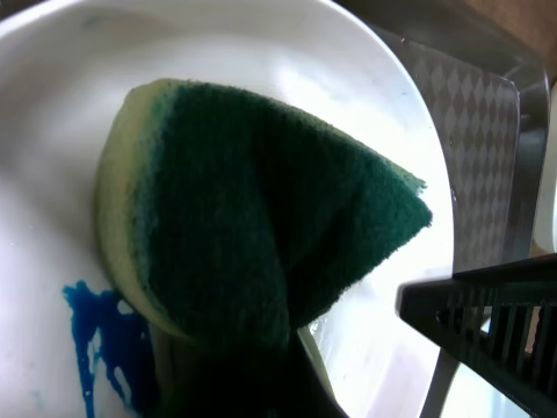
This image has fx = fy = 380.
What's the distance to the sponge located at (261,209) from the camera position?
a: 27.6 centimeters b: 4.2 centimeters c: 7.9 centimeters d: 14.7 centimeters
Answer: c
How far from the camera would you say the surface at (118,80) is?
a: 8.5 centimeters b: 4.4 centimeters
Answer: a
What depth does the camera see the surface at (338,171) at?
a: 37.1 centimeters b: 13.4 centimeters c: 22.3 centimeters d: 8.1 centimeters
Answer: d
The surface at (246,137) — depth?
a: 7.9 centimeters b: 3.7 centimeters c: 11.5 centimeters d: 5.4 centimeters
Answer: a
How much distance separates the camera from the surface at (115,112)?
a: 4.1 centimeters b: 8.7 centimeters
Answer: b
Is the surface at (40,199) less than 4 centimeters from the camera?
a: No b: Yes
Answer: a
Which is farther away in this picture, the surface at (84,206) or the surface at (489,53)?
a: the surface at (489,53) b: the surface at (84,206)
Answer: a
